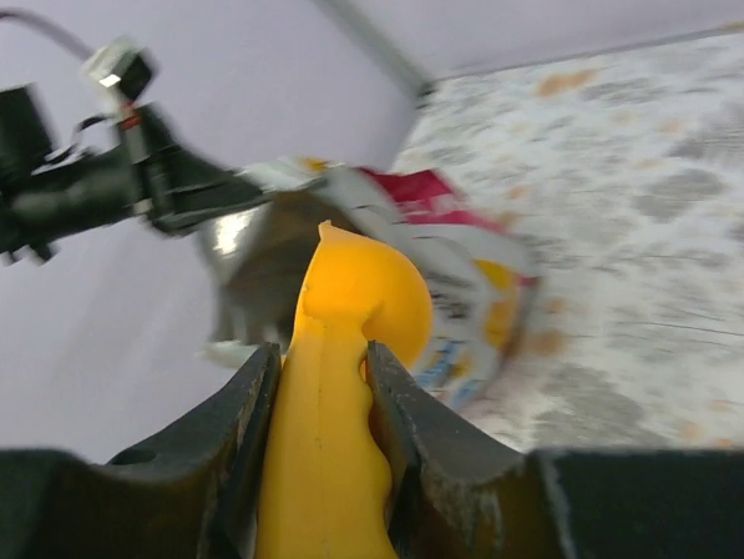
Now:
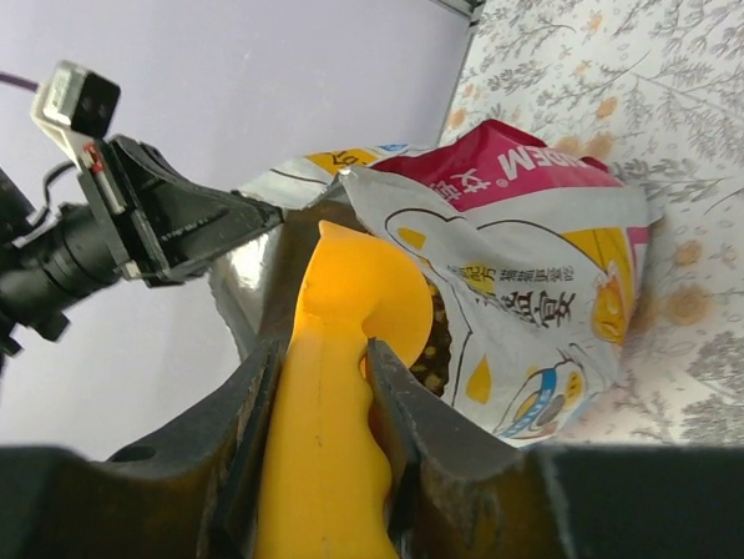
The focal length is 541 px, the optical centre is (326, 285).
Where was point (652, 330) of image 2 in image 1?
[520, 357]
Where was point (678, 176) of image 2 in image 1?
[557, 250]
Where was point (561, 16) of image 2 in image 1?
[493, 118]
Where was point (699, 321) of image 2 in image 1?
[554, 354]
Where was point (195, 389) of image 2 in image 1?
[98, 360]
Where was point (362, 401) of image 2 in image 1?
moved
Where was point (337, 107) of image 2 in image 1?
[296, 139]
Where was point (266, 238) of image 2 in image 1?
[256, 205]
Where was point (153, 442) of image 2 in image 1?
on the gripper
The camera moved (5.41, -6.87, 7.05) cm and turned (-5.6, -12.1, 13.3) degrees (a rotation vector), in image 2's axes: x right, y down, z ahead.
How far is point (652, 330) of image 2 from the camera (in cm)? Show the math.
In image 1: (520, 357)
Lens distortion: small
Corrected for the turn = (520, 357) rotated by (5.6, 12.1, -13.3) degrees = (666, 243)
Disparity in y = 243 - 330 = -87 px
Pixels from centre = 243 - 285 = -42 px
Depth = (focal length × move down - pixels from centre × move ahead) / disparity = (541 × (-6.87) - (-42) × 7.05) / (-87) = (-3716.67 - (-296.1)) / (-87) = -3420.57 / (-87) = 39.3 cm
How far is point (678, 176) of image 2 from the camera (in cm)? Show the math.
In image 1: (557, 250)
Lens distortion: small
Corrected for the turn = (557, 250) rotated by (5.6, 12.1, -13.3) degrees = (689, 114)
Disparity in y = 114 - 176 = -62 px
Pixels from centre = 114 - 285 = -171 px
Depth = (focal length × move down - pixels from centre × move ahead) / disparity = (541 × (-6.87) - (-171) × 7.05) / (-62) = (-3716.67 - (-1205.55)) / (-62) = -2511.12 / (-62) = 40.5 cm
